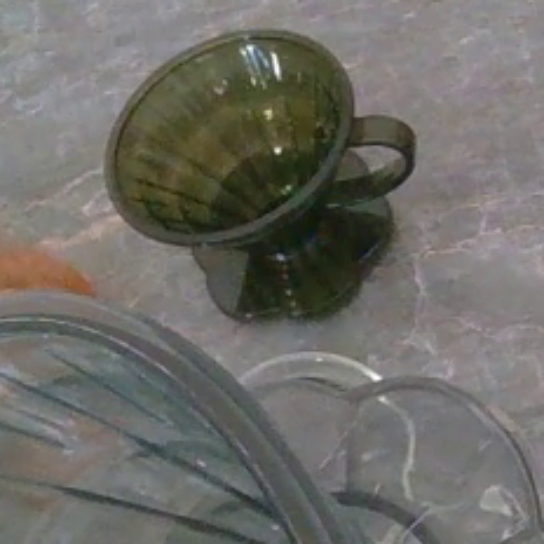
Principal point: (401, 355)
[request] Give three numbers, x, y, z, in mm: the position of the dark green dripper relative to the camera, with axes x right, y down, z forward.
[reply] -64, -86, 409
